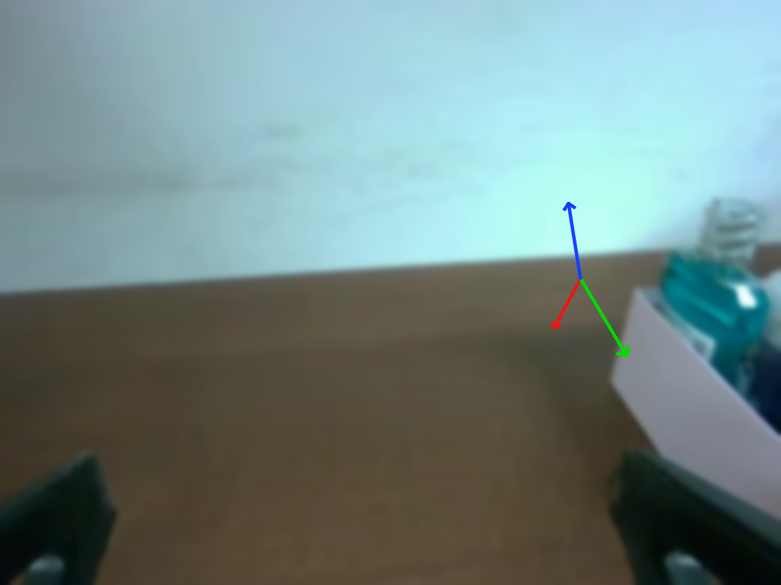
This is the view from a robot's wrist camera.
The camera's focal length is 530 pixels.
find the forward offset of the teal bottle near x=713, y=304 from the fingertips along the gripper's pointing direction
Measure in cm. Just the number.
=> 23.0
